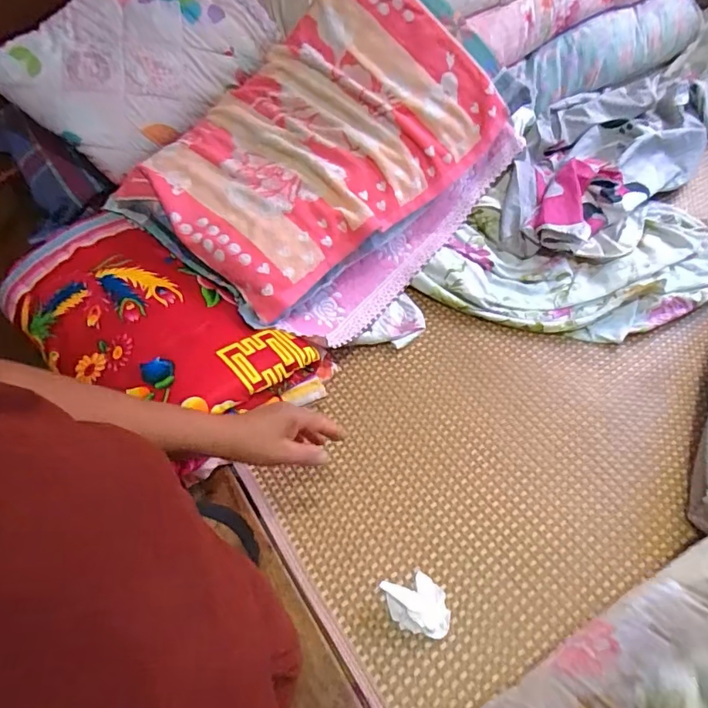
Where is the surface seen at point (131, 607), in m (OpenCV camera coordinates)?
(-0.106, 0.121, 0.243)

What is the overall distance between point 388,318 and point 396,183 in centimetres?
22.2

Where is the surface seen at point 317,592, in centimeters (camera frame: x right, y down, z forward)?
(-4.5, 30.3, 62.9)

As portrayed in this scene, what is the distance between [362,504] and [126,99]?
0.817 meters

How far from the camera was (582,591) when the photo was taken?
2.004ft

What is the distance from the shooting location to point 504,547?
65.1 centimetres

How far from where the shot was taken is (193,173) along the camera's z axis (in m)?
0.810

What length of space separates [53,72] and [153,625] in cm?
98.7

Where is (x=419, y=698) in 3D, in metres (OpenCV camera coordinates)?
(0.076, 0.396, 0.560)

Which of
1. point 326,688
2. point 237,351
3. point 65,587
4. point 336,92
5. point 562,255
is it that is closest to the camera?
point 65,587

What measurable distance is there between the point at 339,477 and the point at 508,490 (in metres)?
0.244

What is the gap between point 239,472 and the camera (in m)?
0.719

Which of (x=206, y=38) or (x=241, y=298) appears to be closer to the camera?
(x=241, y=298)

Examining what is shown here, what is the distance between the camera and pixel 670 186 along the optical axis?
3.296 ft

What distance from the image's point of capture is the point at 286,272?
0.723m

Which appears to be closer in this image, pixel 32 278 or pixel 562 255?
pixel 32 278

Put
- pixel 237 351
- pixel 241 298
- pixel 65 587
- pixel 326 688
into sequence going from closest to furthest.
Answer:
pixel 65 587 < pixel 326 688 < pixel 237 351 < pixel 241 298

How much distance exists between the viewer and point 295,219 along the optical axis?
0.761 meters

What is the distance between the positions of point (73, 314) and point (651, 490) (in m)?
0.861

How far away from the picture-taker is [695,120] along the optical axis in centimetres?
106.5

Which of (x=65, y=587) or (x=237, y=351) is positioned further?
(x=237, y=351)

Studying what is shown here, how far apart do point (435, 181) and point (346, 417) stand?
414mm

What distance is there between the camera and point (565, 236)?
0.902 meters
